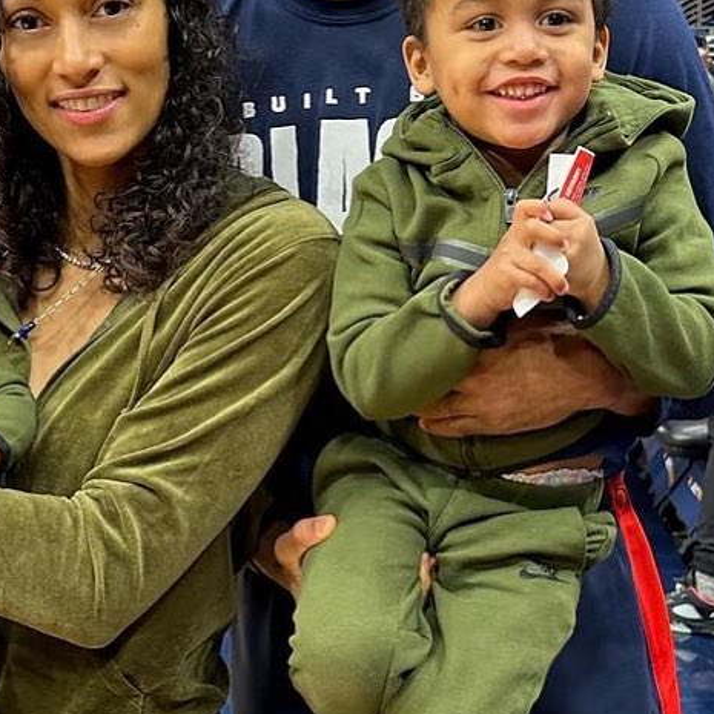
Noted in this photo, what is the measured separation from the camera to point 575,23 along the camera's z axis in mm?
1254

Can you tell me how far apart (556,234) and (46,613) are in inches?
19.0

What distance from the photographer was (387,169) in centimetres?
129

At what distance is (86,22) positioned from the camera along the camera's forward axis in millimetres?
1186

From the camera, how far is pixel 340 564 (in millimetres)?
1193

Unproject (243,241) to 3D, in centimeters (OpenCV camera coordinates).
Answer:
(-10, -10, 120)

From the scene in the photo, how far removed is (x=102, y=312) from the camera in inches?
48.8

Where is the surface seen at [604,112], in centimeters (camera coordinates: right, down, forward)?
(22, -21, 126)

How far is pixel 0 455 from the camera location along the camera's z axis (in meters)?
1.12

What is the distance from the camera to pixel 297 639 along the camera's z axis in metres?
1.19

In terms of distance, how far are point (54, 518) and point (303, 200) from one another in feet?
1.64

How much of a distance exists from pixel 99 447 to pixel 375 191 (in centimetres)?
34

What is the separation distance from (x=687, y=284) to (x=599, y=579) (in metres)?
0.30

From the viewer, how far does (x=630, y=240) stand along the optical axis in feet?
4.11

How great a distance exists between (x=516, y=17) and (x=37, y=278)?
1.60ft

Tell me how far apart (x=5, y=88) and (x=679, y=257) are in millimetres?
605

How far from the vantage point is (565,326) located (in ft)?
3.96

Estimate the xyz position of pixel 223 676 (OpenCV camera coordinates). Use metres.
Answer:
(-0.12, 0.29, 1.27)
